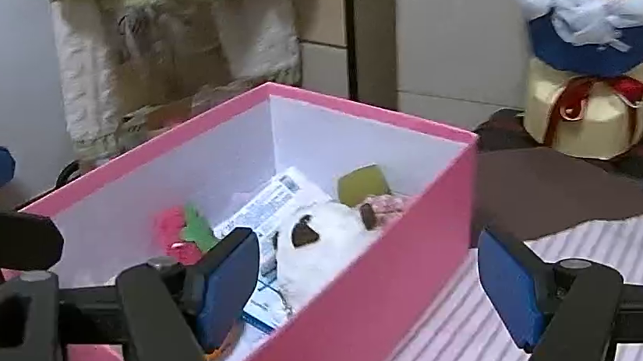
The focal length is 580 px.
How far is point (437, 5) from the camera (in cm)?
108.7
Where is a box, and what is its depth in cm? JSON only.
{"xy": [213, 161], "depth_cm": 47.5}
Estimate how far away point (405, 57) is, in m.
1.16
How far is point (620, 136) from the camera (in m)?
0.81
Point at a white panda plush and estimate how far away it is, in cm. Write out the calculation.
Pixel: (321, 238)
Edges: (276, 280), (353, 209)
Size in the image = √((353 − 276)² + (280 − 209)²) = 105 px
Real size ≈ 6.8 cm
Depth = focal length × real size ÷ size in the image = 580 × 6.8 ÷ 105 = 37.6 cm
